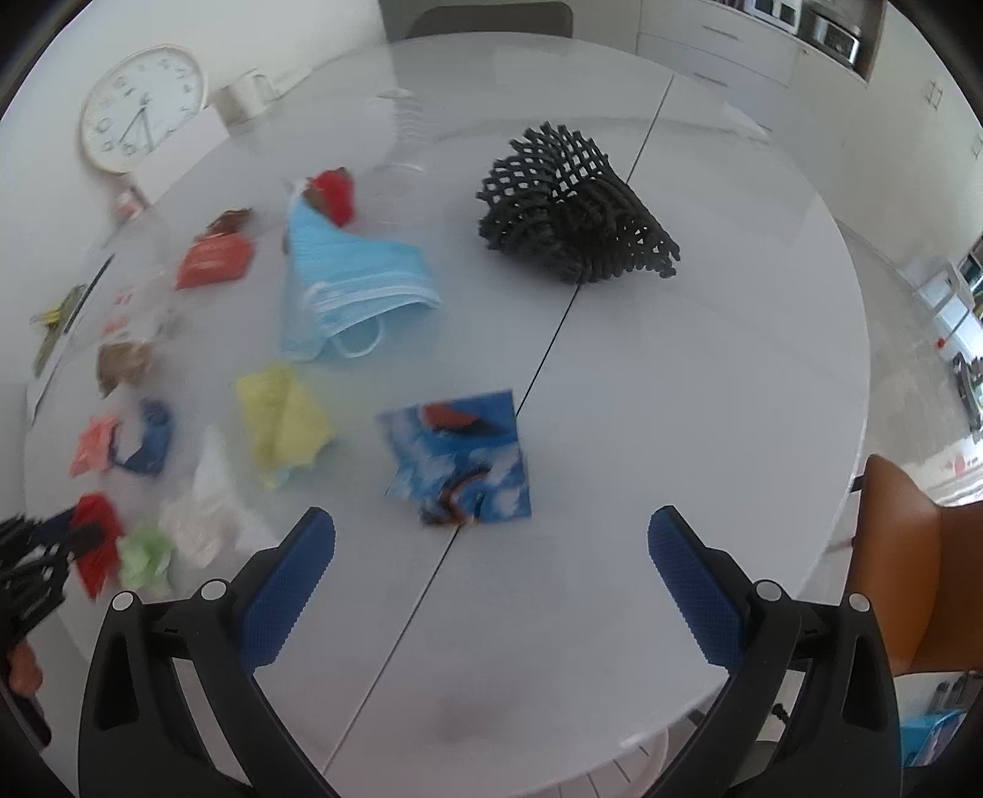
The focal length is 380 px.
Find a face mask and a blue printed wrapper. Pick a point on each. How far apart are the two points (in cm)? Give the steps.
Face mask: pixel (349, 276), depth ≈ 16.4 cm
Blue printed wrapper: pixel (461, 461), depth ≈ 13.6 cm
Offset in the image plane ≈ 9.9 cm
Depth offset = 16.4 − 13.6 = 2.8 cm
Distance = √(offset in the image plane² + depth offset²) = √(9.9² + 2.8²) = 10.3 cm
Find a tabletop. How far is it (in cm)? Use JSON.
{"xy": [676, 399], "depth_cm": 17.9}
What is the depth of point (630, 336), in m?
0.196
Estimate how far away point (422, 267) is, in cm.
20.0
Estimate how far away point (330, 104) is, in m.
0.397
